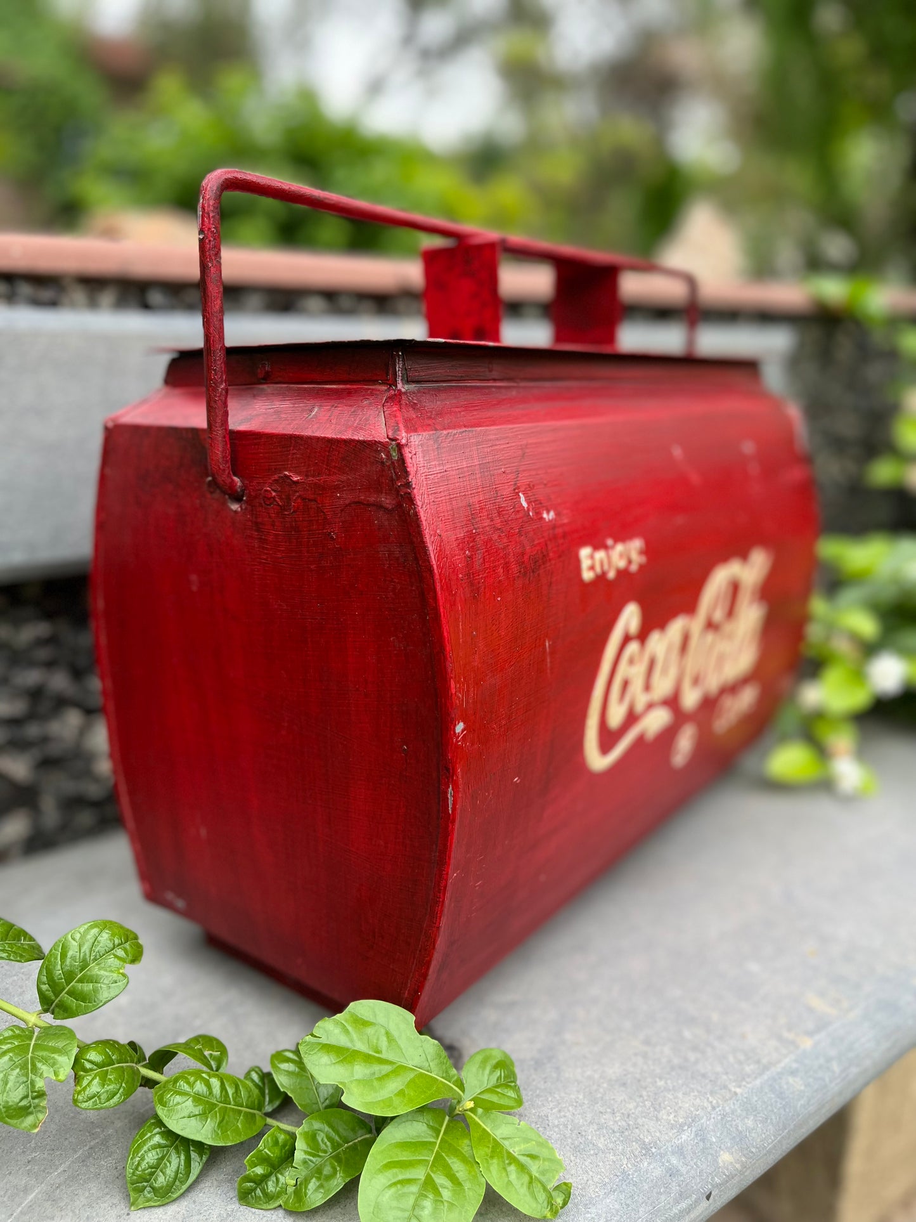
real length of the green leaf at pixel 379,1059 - 2.8 inches
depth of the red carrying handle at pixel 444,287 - 28.3 inches
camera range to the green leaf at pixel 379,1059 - 22.4 inches
